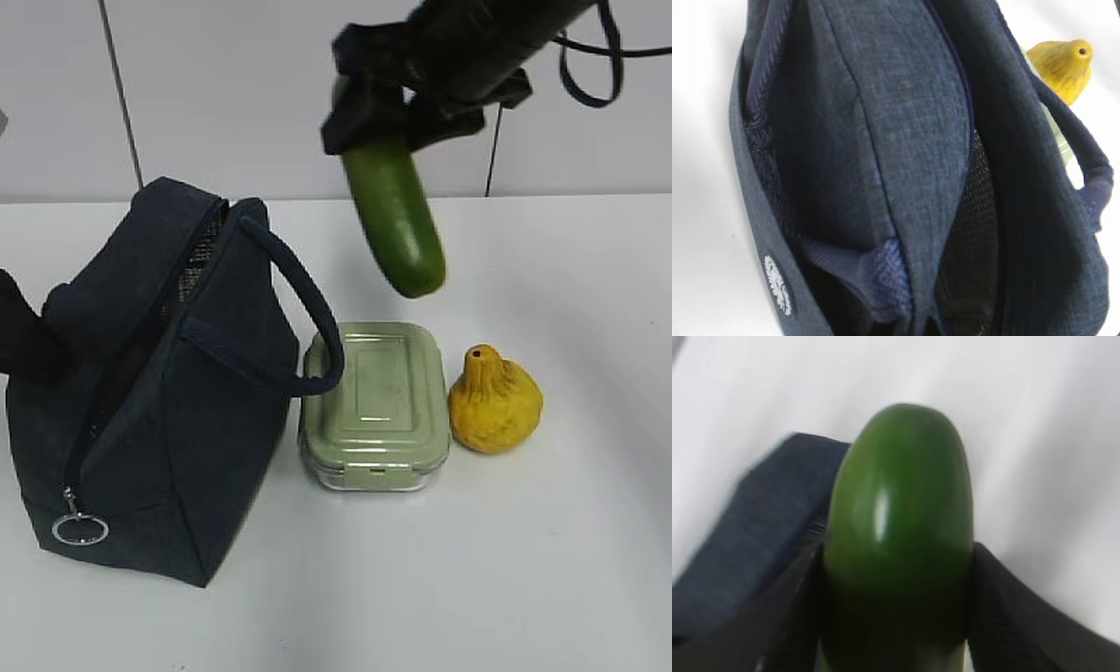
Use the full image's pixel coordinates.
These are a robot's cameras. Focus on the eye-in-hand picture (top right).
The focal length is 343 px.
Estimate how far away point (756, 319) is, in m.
0.280
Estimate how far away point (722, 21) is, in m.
0.333
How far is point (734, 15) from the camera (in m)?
0.338
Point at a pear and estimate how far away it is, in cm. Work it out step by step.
Location: (1063, 63)
Edge pixels: (1045, 41), (1088, 83)
Size in pixels = √((1088 − 1045)² + (83 − 41)²) = 60 px
Actual size ≈ 5.7 cm
Depth = focal length × actual size ÷ size in pixels = 343 × 5.7 ÷ 60 = 32.6 cm
